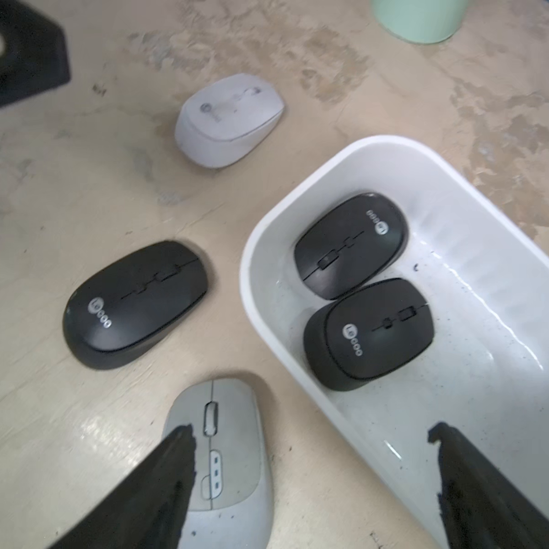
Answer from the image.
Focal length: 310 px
* **Vertical fingertip aim correction toward the white mouse at (231, 113) (wrist cam):** Up.
* **L/R of the end black mouse at (125, 307) w.r.t. gripper:** Left.
* **fingertips to the white mouse at (231, 113) along approach axis:** 220 mm.
* **distance from fingertips to the black oval plastic mouse at (353, 243):** 158 mm.
* **gripper advance to level with the end black mouse at (125, 307):** 108 mm.
